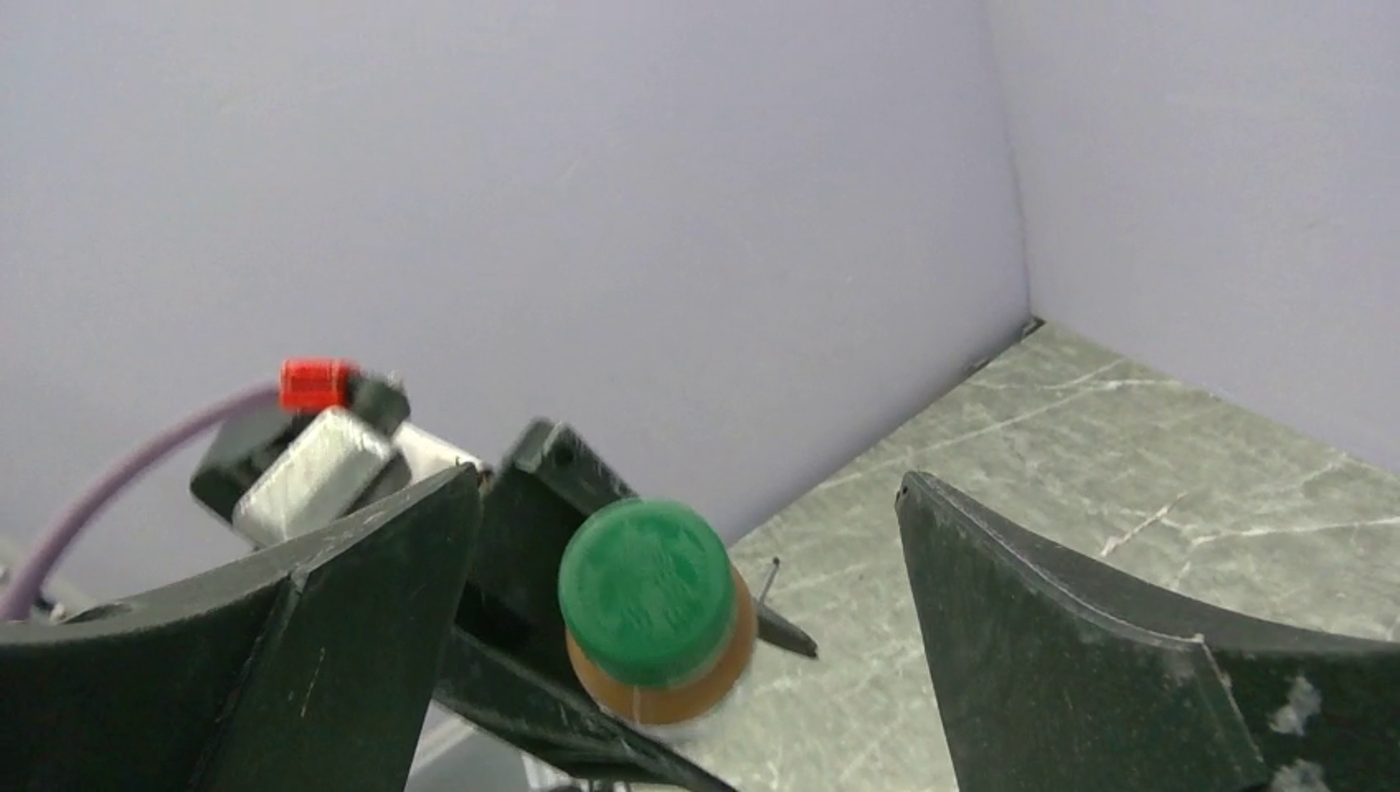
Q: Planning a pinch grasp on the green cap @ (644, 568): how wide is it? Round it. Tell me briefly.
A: The estimated width of the green cap @ (644, 568) is 4 centimeters.
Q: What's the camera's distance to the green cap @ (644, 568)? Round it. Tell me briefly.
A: The green cap @ (644, 568) sits 16 centimeters from the camera.
